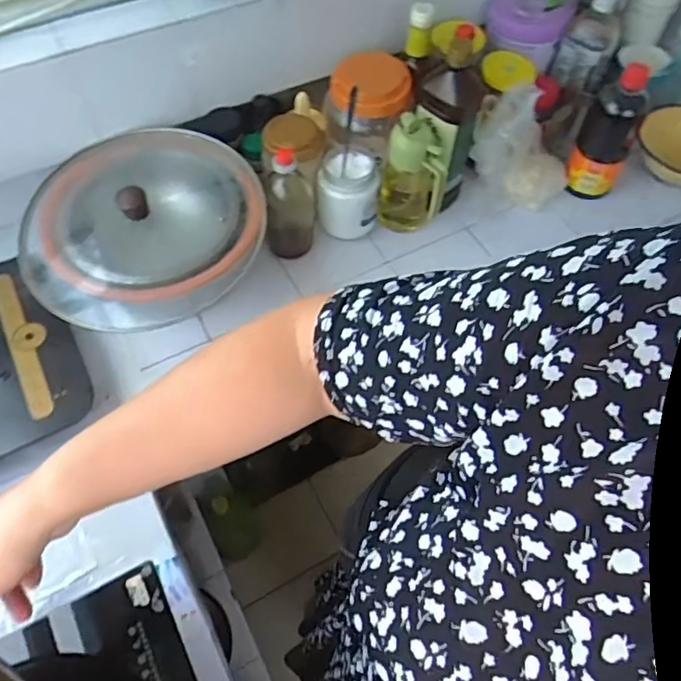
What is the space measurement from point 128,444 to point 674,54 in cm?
112.3

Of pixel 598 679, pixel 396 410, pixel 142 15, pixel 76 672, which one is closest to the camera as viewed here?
pixel 598 679

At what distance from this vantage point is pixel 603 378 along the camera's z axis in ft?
0.776

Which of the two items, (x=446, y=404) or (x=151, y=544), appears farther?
(x=151, y=544)

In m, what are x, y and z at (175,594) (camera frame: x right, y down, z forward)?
(-0.186, 0.287, 0.653)

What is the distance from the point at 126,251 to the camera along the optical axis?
2.527 ft

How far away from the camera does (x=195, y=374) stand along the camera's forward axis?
1.242 ft

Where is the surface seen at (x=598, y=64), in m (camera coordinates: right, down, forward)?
(0.419, -0.449, 0.940)

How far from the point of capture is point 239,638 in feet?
3.074

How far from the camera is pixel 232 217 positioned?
2.513 ft

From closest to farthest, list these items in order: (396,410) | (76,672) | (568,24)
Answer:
(396,410)
(76,672)
(568,24)

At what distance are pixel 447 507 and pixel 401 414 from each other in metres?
0.060

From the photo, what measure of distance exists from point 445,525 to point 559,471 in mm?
100

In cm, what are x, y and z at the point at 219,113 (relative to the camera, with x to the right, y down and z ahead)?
(-18.5, -34.7, 88.3)

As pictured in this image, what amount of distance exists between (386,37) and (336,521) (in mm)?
1019

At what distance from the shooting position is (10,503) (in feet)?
1.187

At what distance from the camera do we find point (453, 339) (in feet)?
0.977

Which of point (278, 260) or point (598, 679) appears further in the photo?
point (278, 260)

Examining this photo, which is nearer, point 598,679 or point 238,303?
point 598,679

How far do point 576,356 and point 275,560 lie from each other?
123.7cm

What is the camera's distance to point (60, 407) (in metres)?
0.726

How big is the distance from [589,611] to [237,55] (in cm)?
88.5

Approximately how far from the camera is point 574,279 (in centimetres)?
25.6
